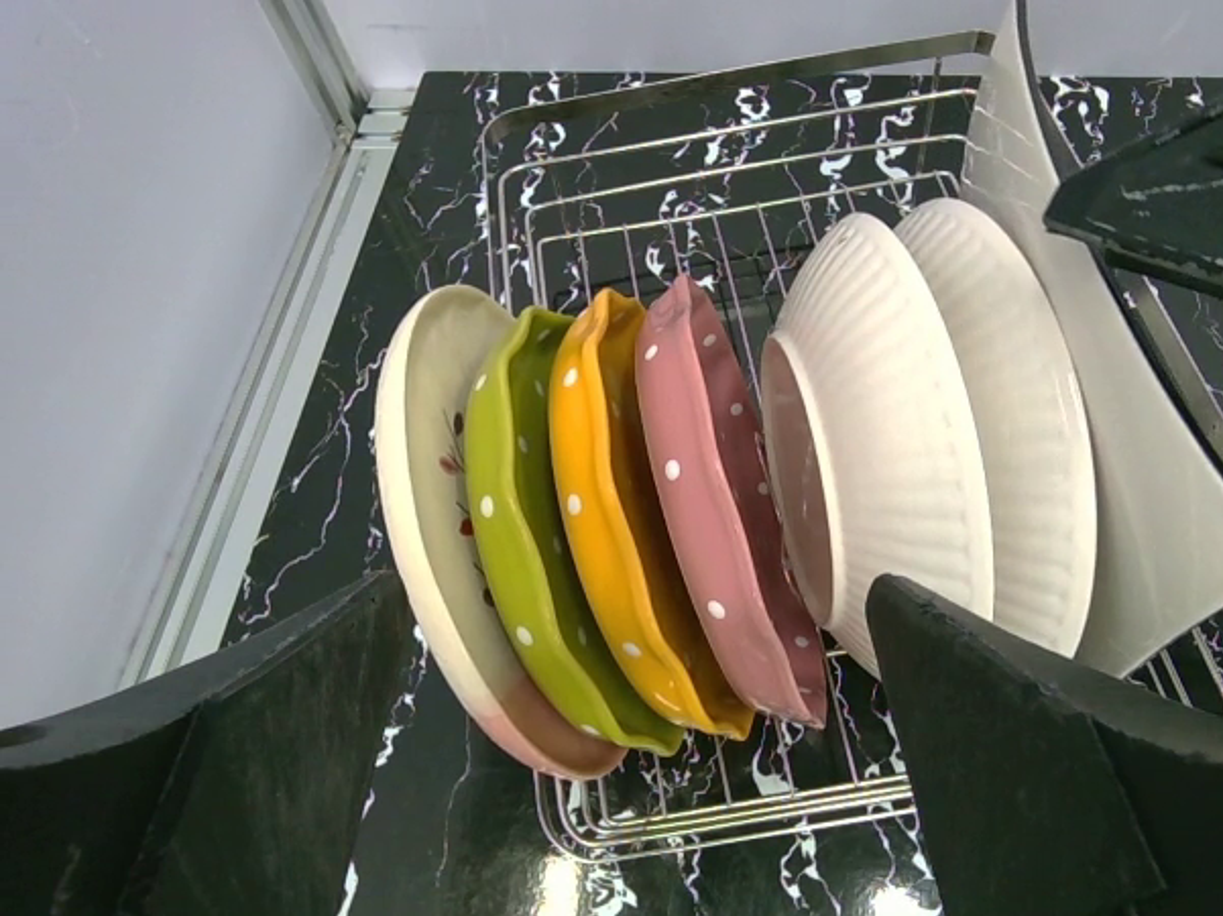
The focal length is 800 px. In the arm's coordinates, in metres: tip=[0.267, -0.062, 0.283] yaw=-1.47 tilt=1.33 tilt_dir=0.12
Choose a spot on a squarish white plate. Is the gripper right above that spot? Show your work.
Squarish white plate: pixel (1150, 509)
Going straight down, the gripper lands at: (691, 783)
Offset right in the picture ~ 0.133 m
Offset up in the picture ~ 0.045 m
Picture right, in the arm's axes = (cos(yaw), sin(yaw)) = (cos(-1.47), sin(-1.47)) = (0.101, -0.995)
Picture up, in the arm's axes = (-sin(yaw), cos(yaw)) = (0.995, 0.101)
Move = offset right * picture right + offset up * picture up = 0.133 * (0.101, -0.995) + 0.045 * (0.995, 0.101) = (0.058, -0.128) m
Goal = tip + move = (0.267, -0.062) + (0.058, -0.128) = (0.325, -0.190) m
Length of the move = sqrt(0.058**2 + (-0.128)**2) = 0.141 m
Lined up (within 0.02 m)? 0.141 >= 0.02, so no
